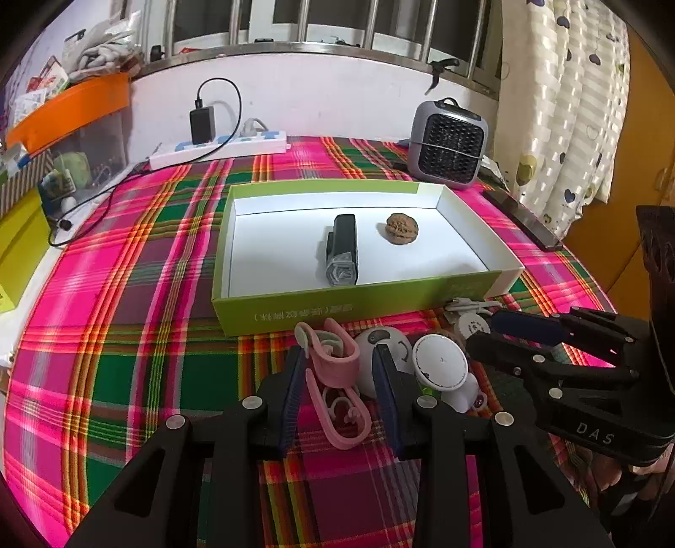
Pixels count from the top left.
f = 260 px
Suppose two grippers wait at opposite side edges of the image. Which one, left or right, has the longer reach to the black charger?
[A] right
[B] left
[A]
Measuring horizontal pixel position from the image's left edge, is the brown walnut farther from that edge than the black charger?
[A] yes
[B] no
[A]
